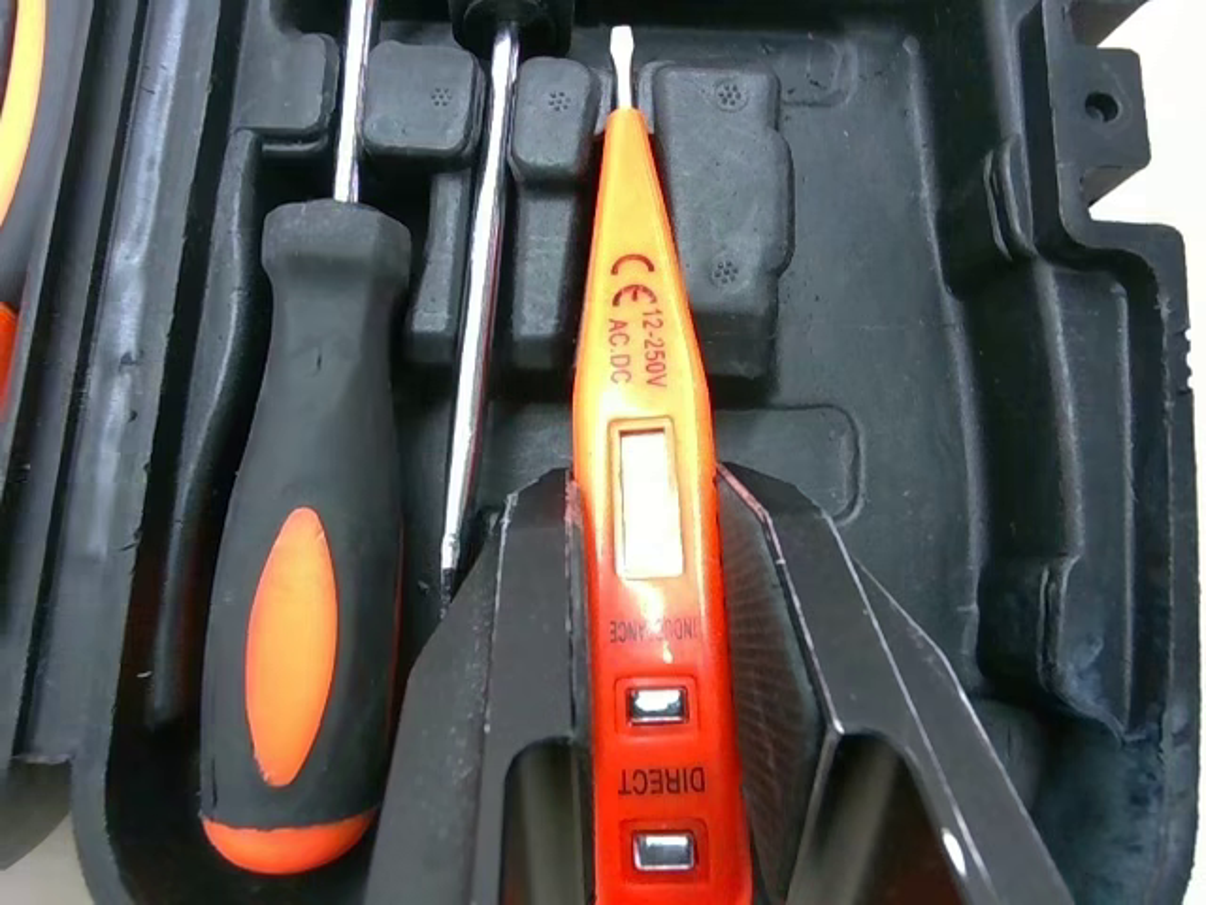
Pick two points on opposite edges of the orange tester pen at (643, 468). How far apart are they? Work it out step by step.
Actual size ~ 1.8 cm
Opposite edges: (573, 472), (718, 464)
Size in pixels = sqrt((718 - 573)**2 + (472 - 464)**2) = 145 px
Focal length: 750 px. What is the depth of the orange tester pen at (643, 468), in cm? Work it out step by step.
Depth = focal length * actual size / size in pixels = 750 * 1.8 / 145 = 9.3 cm
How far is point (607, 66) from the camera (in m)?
0.127
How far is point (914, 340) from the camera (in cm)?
12.5
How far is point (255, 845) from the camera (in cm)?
8.7
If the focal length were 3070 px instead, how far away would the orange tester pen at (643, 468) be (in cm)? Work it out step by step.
Depth = focal length * actual size / size in pixels = 3070 * 1.8 / 145 = 38.1 cm
